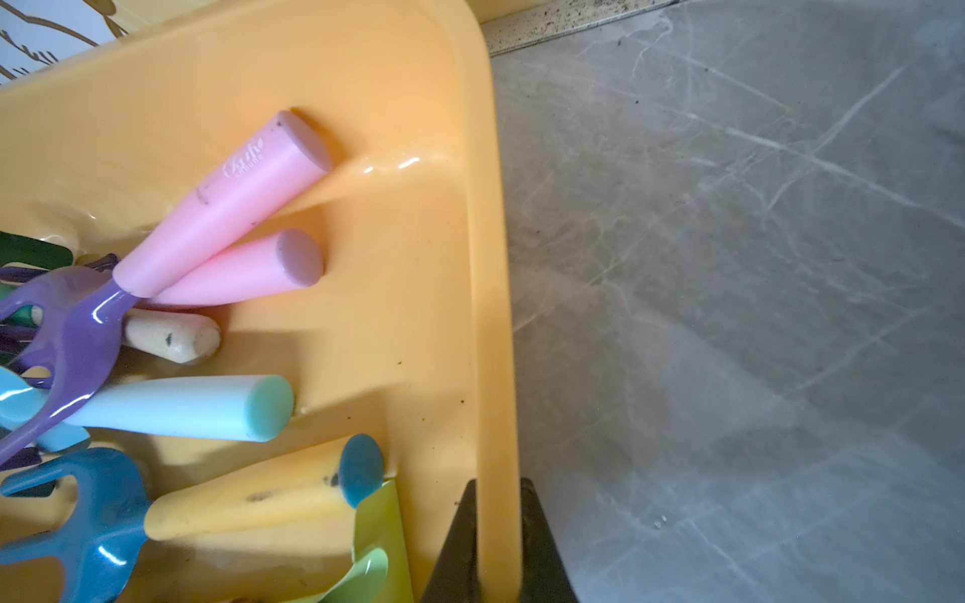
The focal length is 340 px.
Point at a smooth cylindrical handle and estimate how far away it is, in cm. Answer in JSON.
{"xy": [313, 482], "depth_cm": 12.2}
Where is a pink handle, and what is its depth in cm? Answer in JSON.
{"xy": [283, 160], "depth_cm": 12.2}
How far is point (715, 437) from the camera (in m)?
0.117
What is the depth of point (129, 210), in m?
0.174
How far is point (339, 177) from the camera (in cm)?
15.3
